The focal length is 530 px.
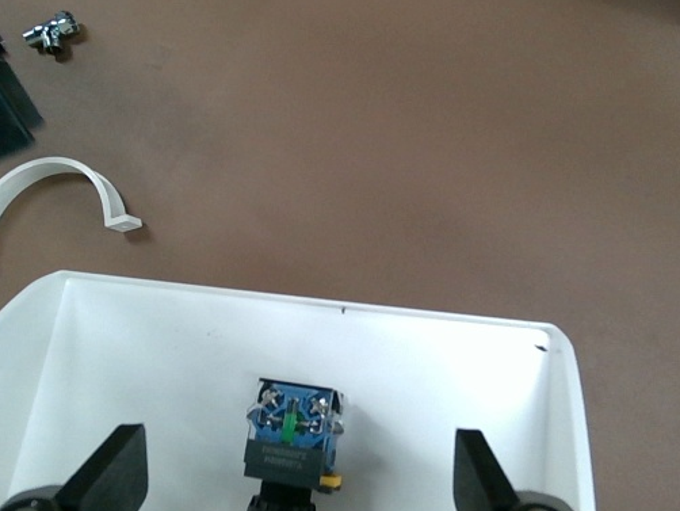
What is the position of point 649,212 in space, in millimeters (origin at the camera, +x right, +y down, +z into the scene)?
(261, -37, 439)

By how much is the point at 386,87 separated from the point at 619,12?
0.23 m

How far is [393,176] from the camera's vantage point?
48.5 centimetres

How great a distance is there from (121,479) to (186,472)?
129 millimetres

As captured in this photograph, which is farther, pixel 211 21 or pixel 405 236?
pixel 211 21

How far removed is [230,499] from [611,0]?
0.53 m

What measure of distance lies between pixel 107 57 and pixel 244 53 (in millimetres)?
161

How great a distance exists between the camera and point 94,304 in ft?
0.90

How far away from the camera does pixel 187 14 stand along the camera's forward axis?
57.0 centimetres

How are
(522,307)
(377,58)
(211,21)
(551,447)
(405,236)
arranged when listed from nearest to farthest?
(551,447), (522,307), (405,236), (377,58), (211,21)

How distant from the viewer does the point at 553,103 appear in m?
0.47

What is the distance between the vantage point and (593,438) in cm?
40.7

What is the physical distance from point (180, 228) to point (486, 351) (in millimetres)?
361

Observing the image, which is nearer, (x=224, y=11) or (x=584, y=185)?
(x=584, y=185)

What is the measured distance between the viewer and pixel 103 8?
1.945 feet

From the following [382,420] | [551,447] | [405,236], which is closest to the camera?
[551,447]

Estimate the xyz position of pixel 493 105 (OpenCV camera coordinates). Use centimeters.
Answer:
(14.3, -14.0, 48.4)

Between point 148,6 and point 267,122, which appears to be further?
point 148,6

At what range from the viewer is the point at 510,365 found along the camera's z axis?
23.1cm

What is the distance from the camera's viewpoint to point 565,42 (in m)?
0.49

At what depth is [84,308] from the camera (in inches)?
10.77

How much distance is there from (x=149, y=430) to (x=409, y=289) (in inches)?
10.23

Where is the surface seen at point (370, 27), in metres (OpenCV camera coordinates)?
(0.031, -0.231, 0.526)
